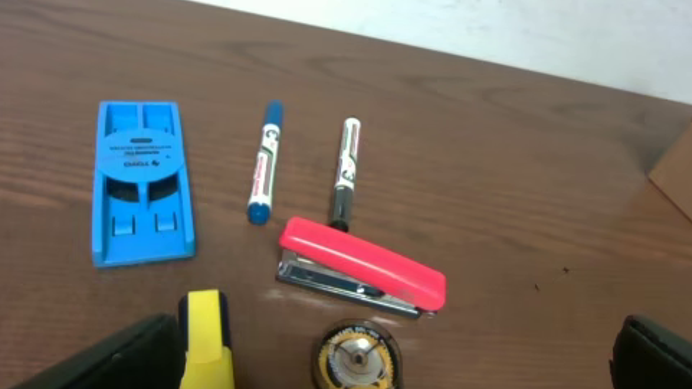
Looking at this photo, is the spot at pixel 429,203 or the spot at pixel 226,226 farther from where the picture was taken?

The spot at pixel 429,203.

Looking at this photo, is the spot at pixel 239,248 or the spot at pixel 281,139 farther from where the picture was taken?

The spot at pixel 281,139.

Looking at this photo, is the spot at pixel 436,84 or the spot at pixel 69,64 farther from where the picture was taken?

The spot at pixel 436,84.

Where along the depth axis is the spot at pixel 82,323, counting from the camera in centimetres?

About 25.2 cm.

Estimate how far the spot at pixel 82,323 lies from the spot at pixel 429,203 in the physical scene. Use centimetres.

About 24.0 cm.

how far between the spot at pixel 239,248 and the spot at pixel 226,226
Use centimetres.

About 2.0 cm.

